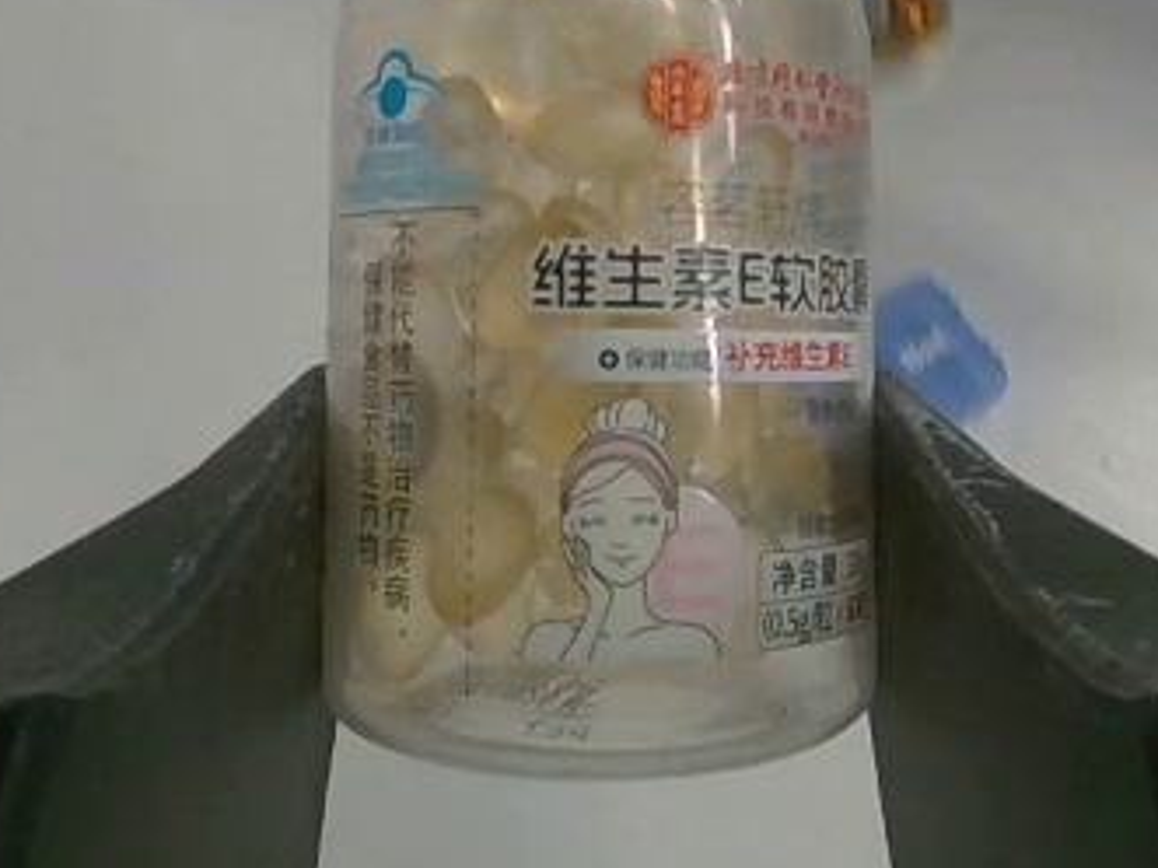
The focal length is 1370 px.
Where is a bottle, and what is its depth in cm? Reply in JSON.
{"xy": [599, 572], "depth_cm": 10.5}
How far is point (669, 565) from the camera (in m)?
0.106
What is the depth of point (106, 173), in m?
0.469
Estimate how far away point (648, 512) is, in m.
0.106
